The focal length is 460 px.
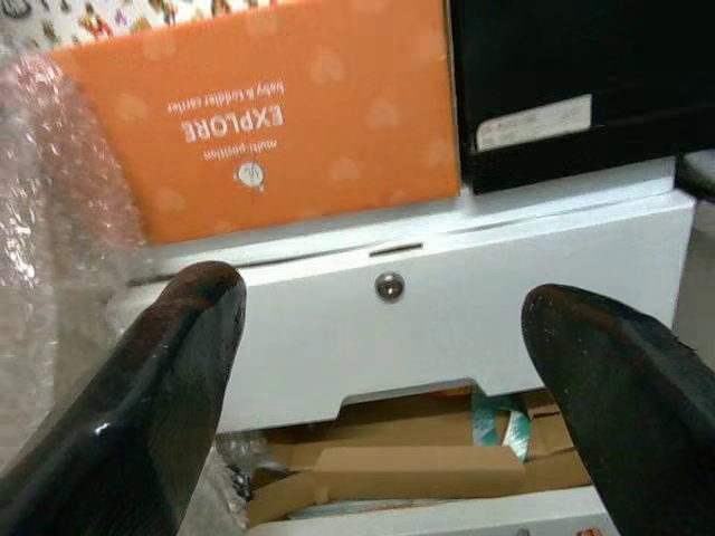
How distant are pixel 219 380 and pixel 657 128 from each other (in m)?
0.298

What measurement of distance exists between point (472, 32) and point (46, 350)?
281mm

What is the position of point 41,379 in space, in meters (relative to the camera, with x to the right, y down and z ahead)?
(-0.162, 0.056, 0.228)

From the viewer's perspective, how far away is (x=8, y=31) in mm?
253

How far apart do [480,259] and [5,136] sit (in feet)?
0.927

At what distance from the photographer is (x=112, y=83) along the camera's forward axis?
0.825 ft

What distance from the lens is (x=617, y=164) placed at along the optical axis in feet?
0.929

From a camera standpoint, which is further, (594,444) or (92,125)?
(92,125)

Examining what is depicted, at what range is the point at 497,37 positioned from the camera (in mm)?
243

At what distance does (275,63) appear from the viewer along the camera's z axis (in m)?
0.252

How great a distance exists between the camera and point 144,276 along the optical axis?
1.011 feet

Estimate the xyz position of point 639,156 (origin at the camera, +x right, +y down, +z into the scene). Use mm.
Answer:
(174, -69, 281)

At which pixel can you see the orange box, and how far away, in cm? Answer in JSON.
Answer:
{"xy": [269, 124], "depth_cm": 26.7}

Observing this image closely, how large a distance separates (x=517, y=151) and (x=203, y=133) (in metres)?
0.189

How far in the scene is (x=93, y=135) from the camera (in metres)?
0.261

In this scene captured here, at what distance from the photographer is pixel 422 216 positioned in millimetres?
306

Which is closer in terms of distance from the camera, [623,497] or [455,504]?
[623,497]

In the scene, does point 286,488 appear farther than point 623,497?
Yes
